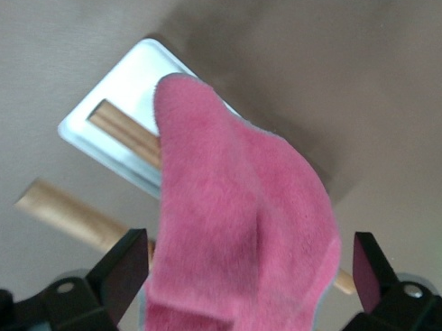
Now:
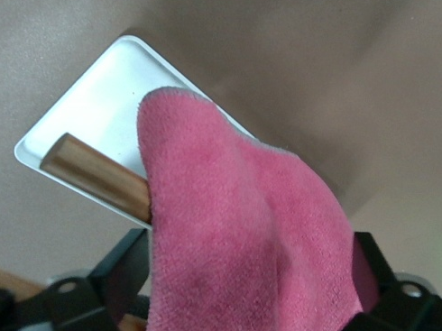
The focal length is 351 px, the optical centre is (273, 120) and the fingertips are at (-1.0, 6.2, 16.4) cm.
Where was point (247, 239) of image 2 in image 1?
[233, 187]
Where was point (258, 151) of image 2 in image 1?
[249, 131]
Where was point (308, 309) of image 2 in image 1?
[284, 253]
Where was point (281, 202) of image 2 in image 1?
[268, 173]
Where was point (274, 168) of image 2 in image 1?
[263, 146]
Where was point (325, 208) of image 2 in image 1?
[305, 180]
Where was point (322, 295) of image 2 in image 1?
[297, 245]
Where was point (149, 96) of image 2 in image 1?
[162, 79]
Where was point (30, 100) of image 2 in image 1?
[72, 89]
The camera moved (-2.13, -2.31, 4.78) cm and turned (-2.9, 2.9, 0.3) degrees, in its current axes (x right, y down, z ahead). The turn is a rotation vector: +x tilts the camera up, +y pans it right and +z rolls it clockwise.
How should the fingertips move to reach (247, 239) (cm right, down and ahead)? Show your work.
Same point in image 1: (233, 187)
Lens distortion: small
Corrected for the turn = (233, 187) rotated by (2.9, -2.9, -0.3) degrees = (216, 169)
Disparity in y = 169 - 239 = -70 px
Pixels from centre = 169 - 120 = 49 px
Depth = (focal length * move down - pixels from centre * move ahead) / disparity = (351 * (-2.31) - 49 * 4.78) / (-70) = (-810.81 - 234.22) / (-70) = -1045.03 / (-70) = 14.9 cm
Right of the camera = (x - centre x) * depth / focal length = (247 - 273) * 14.9 / 351 = -1.1 cm
Down from the camera = (y - centre y) * depth / focal length = (239 - 120) * 14.9 / 351 = 5.1 cm
From the fingertips = (right, down, depth) - fingertips = (-1.1, 5.1, 14.9) - (-1.0, 6.2, 16.4) = (-0.1, -1.1, -1.5) cm
If I closed now, would that point be between the fingertips? maybe
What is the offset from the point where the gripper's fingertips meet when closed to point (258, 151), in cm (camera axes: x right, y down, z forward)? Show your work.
Same point in image 1: (249, 131)
Lens distortion: small
Corrected for the turn = (249, 131) rotated by (2.9, -2.9, -0.3) degrees = (231, 113)
Disparity in y = 113 - 151 = -38 px
Pixels from centre = 113 - 120 = -7 px
Depth = (focal length * move down - pixels from centre * move ahead) / disparity = (351 * (-2.31) - (-7) * 4.78) / (-38) = (-810.81 - (-33.46)) / (-38) = -777.35 / (-38) = 20.5 cm
Right of the camera = (x - centre x) * depth / focal length = (258 - 273) * 20.5 / 351 = -0.9 cm
Down from the camera = (y - centre y) * depth / focal length = (151 - 120) * 20.5 / 351 = 1.8 cm
From the fingertips = (right, down, depth) - fingertips = (-0.9, 1.8, 20.5) - (-1.0, 6.2, 16.4) = (0.1, -4.4, 4.1) cm
If I closed now, would that point be between the fingertips? no
